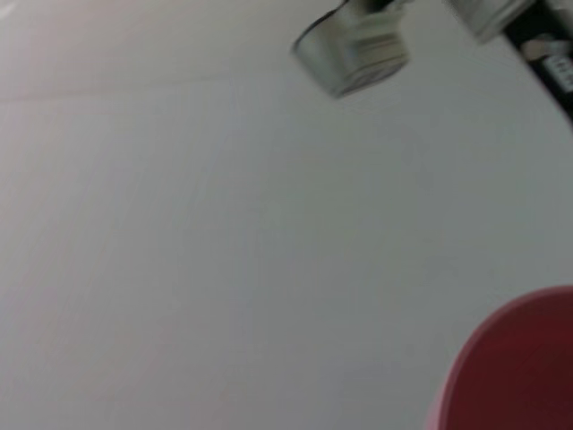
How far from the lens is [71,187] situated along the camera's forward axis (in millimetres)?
530

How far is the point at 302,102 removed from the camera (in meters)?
0.58

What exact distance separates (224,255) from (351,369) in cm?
14.8

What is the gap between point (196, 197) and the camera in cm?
52.1

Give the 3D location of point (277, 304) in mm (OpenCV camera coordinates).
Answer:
(-3, 74, 466)

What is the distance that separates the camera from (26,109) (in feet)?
1.91

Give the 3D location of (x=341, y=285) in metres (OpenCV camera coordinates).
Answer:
(0.053, 0.059, 0.474)

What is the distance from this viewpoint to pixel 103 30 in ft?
2.08

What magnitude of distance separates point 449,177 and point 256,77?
0.757 ft

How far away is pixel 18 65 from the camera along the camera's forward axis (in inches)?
24.09

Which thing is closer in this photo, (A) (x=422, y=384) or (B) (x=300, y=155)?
(A) (x=422, y=384)

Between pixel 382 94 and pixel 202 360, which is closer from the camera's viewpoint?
pixel 202 360

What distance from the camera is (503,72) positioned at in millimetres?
587

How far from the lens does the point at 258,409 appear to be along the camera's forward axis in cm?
42.3

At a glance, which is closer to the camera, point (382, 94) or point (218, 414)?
point (218, 414)

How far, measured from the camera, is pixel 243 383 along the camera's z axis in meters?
0.43

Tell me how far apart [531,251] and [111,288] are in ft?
1.23

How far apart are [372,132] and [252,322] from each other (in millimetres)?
230

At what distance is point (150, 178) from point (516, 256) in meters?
0.35

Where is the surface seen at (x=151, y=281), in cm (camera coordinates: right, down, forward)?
(-11.3, 5.7, 48.0)

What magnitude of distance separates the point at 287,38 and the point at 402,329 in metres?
0.35
